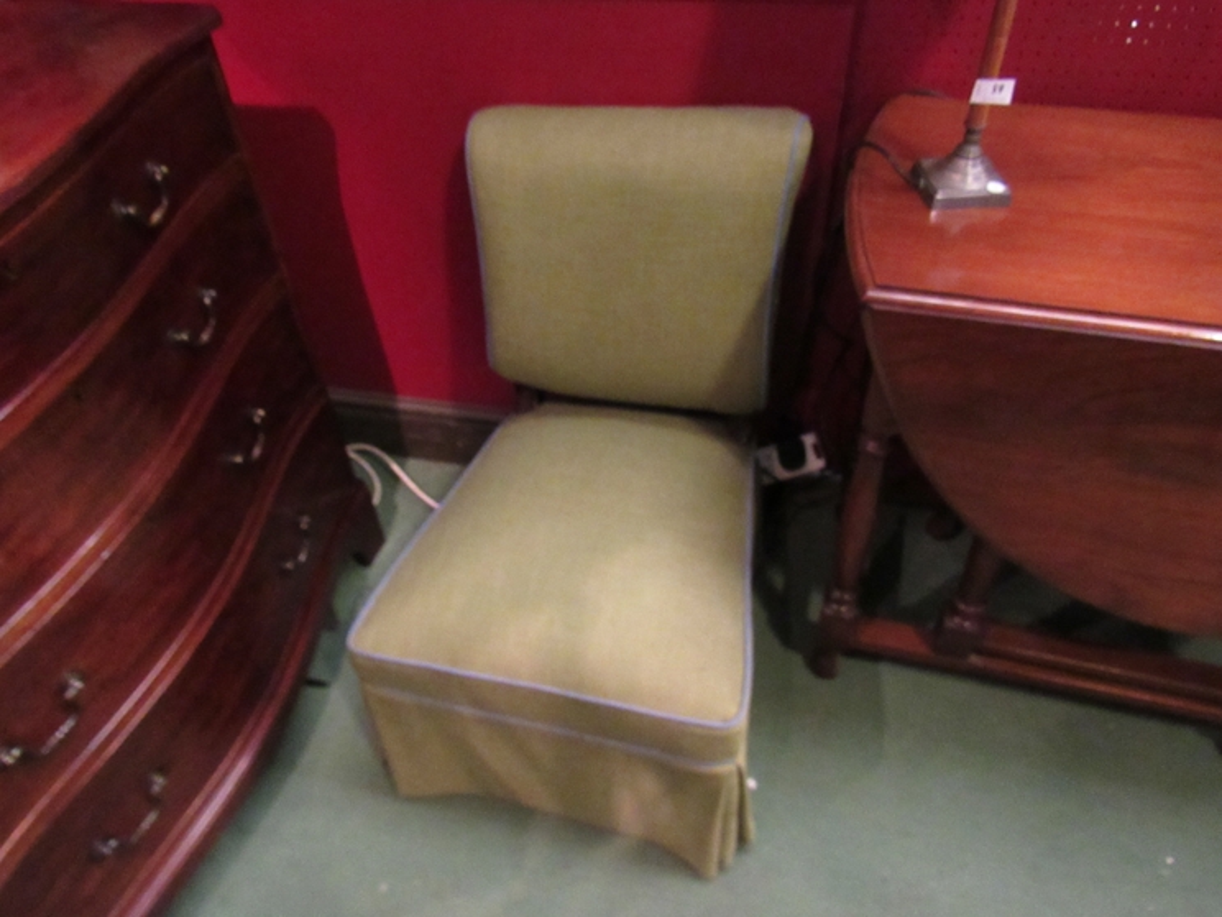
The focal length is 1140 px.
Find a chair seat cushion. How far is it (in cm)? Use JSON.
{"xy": [577, 617], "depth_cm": 129.3}
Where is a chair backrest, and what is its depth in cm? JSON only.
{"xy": [634, 247], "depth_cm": 141.8}
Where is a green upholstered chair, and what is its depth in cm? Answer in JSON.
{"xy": [598, 482], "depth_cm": 145.4}
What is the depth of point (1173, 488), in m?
1.18
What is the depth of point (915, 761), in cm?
156.6
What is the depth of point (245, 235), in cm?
140.8
